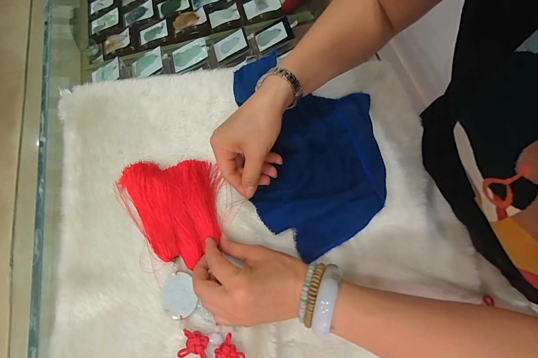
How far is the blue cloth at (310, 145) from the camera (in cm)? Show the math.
Opposite edges: (274, 53), (308, 263)
Actual size ≈ 30.4 cm
Size in the image = √((308 - 274)² + (263 - 53)²) = 213 px
Focal length ≈ 280 px
Depth = focal length · actual size / size in the image = 280 · 30.4 / 213 = 40.0 cm
